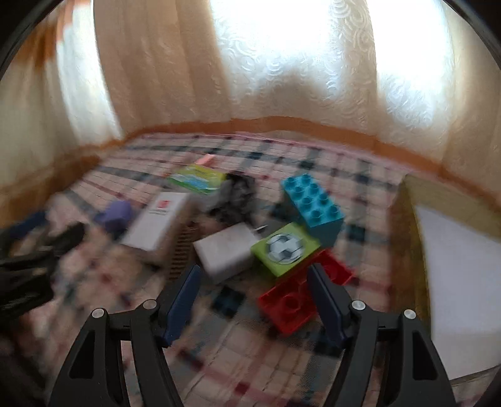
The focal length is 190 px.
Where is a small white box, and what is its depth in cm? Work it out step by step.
Position in the image: (225, 253)
Edge pixels: (221, 230), (239, 272)
Apparent size = √((239 - 221)² + (272 - 230)²) = 46 px
Actual size ≈ 3.8 cm
Depth = focal length × actual size / apparent size = 190 × 3.8 / 46 = 15.7 cm
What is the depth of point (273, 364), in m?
0.100
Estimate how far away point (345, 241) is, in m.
0.168
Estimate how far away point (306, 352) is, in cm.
10.4
